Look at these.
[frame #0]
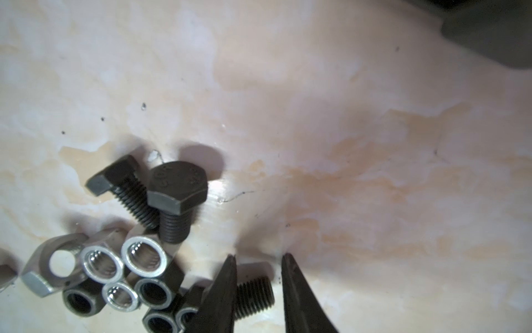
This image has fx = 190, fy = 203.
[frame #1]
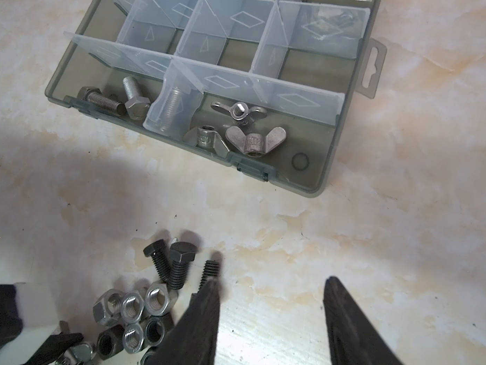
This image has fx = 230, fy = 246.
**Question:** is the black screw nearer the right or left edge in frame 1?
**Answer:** Left

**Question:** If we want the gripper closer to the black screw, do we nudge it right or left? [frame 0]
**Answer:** Left

